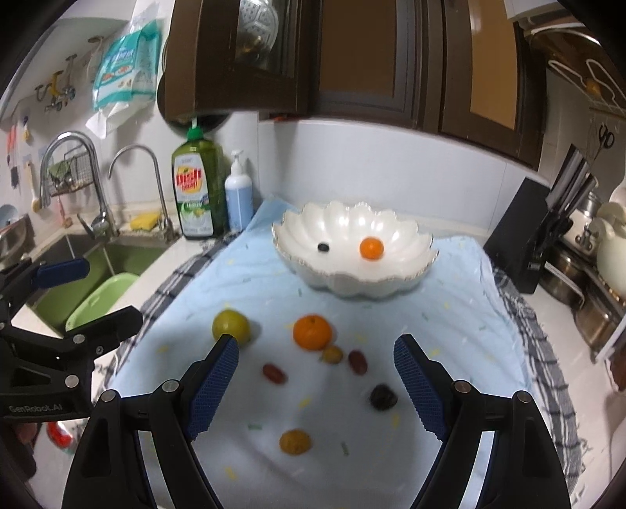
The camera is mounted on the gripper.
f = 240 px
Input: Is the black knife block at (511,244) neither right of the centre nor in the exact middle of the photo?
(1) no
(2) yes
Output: (1)
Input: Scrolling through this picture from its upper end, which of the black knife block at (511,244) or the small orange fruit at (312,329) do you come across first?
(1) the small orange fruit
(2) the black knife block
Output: (2)
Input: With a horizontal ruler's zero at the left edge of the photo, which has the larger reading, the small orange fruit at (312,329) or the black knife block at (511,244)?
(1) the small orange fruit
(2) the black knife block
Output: (2)
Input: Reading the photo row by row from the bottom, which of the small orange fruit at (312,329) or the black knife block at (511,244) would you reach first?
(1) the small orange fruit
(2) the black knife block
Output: (1)
